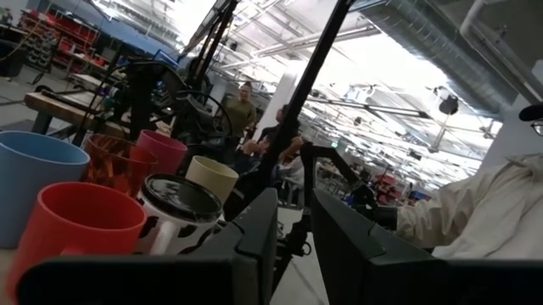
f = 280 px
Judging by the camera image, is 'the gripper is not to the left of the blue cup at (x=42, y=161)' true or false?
true
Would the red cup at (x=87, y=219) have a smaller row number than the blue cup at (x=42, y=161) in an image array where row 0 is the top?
no
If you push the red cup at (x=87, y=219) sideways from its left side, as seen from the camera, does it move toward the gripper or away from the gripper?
toward the gripper
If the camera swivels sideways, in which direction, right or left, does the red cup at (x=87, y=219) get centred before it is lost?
left
